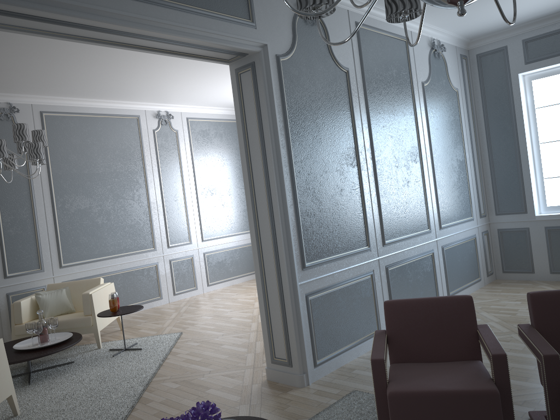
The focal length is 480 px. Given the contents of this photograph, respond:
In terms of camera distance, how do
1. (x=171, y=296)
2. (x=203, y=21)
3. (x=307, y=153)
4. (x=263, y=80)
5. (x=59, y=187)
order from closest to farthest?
(x=203, y=21) < (x=263, y=80) < (x=307, y=153) < (x=59, y=187) < (x=171, y=296)

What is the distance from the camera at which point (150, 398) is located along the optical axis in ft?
10.8

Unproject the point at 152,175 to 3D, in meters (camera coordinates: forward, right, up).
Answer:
(6.63, -1.74, 0.36)

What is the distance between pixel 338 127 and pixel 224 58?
1.00m

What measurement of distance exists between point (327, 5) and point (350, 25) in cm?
250

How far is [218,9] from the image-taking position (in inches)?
113

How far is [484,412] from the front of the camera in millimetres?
1954

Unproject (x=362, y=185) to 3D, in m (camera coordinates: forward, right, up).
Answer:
(3.78, 0.65, 0.13)

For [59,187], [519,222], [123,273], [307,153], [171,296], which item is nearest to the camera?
[307,153]

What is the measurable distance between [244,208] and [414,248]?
391cm

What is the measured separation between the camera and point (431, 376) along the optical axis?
218cm

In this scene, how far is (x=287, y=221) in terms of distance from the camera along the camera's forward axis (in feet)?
10.4

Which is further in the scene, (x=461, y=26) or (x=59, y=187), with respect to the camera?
(x=59, y=187)

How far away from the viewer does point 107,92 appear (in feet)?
19.0

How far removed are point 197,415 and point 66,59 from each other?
12.8ft

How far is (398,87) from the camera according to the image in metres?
4.35

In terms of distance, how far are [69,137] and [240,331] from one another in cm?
317

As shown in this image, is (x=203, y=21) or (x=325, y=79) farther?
(x=325, y=79)

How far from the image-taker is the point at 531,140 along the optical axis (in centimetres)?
536

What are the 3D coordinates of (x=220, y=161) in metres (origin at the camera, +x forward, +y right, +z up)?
(7.51, -0.92, 0.62)

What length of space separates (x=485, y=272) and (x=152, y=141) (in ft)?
14.9

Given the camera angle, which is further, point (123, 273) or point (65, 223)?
point (123, 273)

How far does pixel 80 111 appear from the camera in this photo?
19.6 ft
